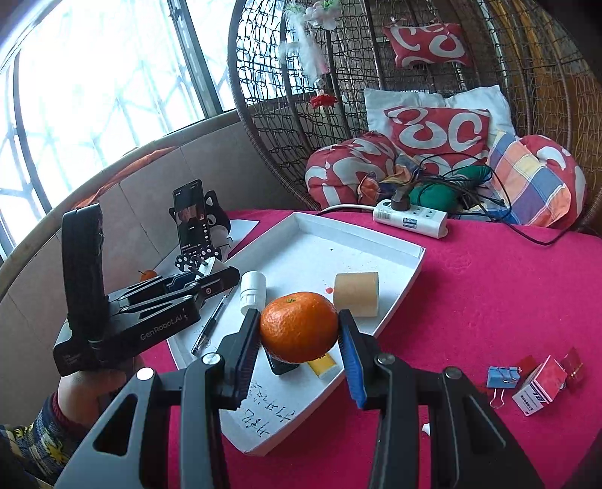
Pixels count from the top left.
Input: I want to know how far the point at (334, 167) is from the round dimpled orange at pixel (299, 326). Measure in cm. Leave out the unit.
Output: 44.3
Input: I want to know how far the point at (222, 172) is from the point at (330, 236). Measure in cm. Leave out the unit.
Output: 43.8
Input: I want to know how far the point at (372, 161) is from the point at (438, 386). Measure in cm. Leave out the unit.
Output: 55.9
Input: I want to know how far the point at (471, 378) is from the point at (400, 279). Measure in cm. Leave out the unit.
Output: 16.1
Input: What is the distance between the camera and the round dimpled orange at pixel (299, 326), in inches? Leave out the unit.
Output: 3.9
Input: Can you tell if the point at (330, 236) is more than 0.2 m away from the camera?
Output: Yes.
